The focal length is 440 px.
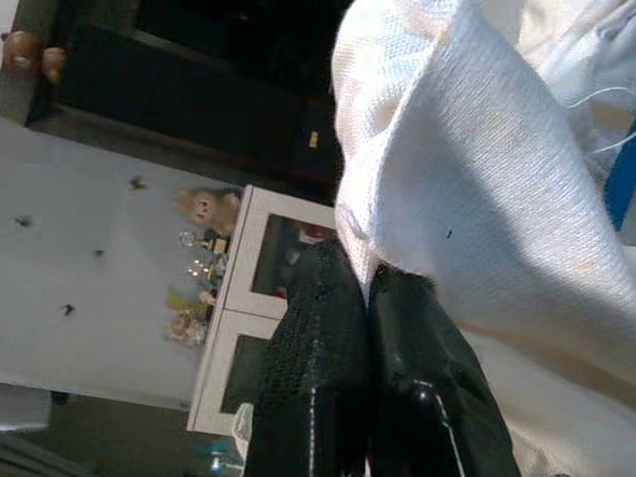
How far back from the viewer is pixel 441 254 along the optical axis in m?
0.084

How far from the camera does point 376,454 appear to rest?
6.4 cm

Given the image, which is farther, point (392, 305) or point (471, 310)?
point (471, 310)

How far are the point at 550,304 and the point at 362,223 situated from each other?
4.5 centimetres

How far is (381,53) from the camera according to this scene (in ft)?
0.279

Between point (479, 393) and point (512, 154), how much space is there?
0.141 feet

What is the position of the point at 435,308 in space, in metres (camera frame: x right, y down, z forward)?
(0.018, 0.011, 0.068)

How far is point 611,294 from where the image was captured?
0.080 metres

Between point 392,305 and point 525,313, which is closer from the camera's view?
point 392,305

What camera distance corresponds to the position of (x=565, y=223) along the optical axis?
79 mm

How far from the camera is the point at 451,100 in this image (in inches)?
2.99

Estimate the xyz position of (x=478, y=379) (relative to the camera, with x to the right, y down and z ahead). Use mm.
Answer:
(23, 20, 63)

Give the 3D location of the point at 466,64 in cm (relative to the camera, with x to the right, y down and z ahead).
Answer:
(2.5, -3.0, 7.3)

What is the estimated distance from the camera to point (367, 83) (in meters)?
0.085

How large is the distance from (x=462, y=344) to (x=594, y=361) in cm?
4.7

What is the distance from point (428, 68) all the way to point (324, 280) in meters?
0.040

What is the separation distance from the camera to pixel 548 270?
0.084 metres

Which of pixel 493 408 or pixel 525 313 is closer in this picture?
pixel 493 408

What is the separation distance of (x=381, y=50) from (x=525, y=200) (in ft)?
0.133

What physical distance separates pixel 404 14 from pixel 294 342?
65 millimetres

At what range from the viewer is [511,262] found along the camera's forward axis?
87 millimetres
